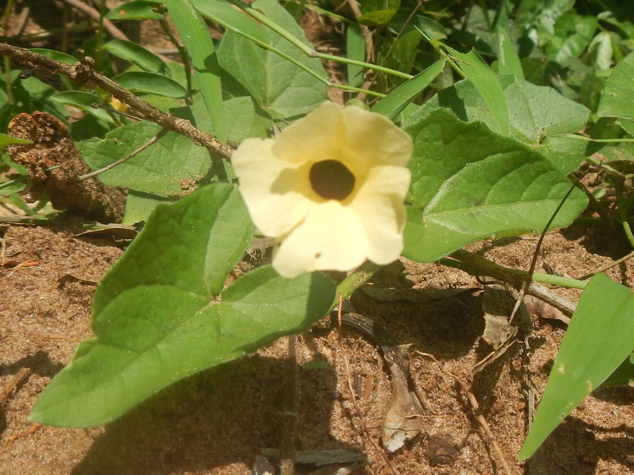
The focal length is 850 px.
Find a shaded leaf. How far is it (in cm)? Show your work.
Pixel: (177, 310)
Edges: (32, 419), (250, 239)
Apparent span = sqrt((250 - 32)^2 + (419 - 239)^2) = 283 px
Real span: about 6.5 cm
Distance from the camera = focal length * real span / apparent span = 850 * 6.5 / 283 = 19.5 cm
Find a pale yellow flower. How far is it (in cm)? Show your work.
Pixel: (329, 189)
Edges: (249, 211), (405, 168)
Apparent span = sqrt((405 - 249)^2 + (211 - 168)^2) = 162 px
Real span: about 3.4 cm
Distance from the camera = focal length * real span / apparent span = 850 * 3.4 / 162 = 17.8 cm
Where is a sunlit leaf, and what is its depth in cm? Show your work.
Pixel: (477, 187)
Edges: (412, 181), (584, 196)
Apparent span = sqrt((584 - 412)^2 + (196 - 181)^2) = 173 px
Real span: about 4.5 cm
Distance from the camera = focal length * real span / apparent span = 850 * 4.5 / 173 = 22.1 cm
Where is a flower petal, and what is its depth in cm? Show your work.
Pixel: (323, 242)
Edges: (272, 264), (361, 225)
Apparent span = sqrt((361 - 272)^2 + (264 - 225)^2) = 97 px
Real span: about 2.0 cm
Distance from the camera = focal length * real span / apparent span = 850 * 2.0 / 97 = 17.5 cm
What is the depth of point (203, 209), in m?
0.203
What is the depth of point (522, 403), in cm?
23.1
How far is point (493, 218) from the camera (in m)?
0.221
